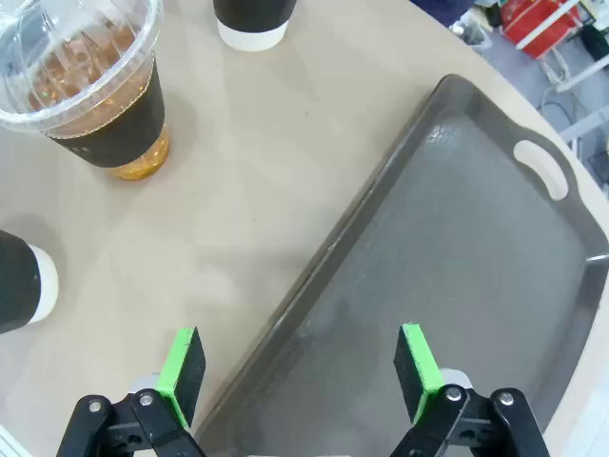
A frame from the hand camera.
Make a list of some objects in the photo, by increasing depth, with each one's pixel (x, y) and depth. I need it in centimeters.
- white paper cup with black sleeve: [29, 278], 17.1 cm
- white paper cup with black sleeve: [243, 25], 22.9 cm
- gray serving tray: [454, 236], 27.5 cm

